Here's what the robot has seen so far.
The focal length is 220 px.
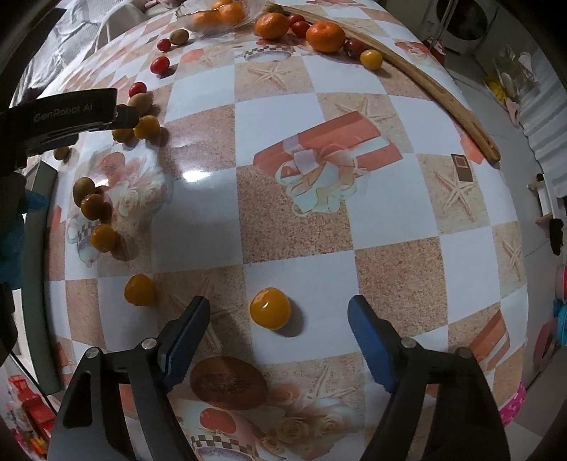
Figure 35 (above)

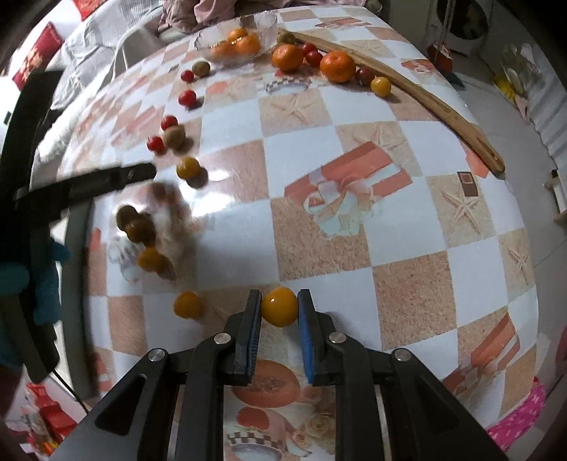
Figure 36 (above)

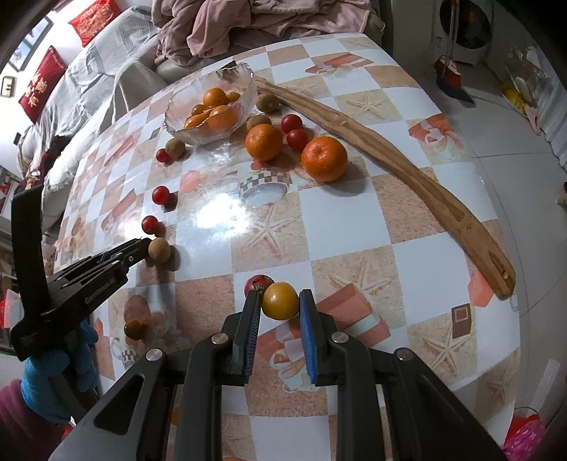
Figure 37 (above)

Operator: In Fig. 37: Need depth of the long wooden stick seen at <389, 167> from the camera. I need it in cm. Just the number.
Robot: 16.4
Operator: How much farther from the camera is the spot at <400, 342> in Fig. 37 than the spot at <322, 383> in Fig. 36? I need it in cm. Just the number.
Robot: 6.5
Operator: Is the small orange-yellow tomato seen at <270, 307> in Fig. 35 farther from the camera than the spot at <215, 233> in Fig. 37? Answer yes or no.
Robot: No.
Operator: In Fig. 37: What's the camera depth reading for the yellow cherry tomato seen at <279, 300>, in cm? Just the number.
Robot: 11.7
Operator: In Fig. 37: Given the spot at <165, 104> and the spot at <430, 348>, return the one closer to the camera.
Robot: spot at <430, 348>
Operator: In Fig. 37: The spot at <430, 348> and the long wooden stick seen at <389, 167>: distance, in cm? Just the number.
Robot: 15.4
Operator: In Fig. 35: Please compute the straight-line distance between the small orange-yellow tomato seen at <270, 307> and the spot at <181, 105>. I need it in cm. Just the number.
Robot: 18.2
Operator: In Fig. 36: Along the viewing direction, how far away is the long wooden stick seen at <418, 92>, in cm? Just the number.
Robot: 15.5
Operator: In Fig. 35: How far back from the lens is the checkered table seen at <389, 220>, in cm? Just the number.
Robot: 12.6
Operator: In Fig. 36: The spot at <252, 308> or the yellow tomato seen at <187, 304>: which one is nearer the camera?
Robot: spot at <252, 308>
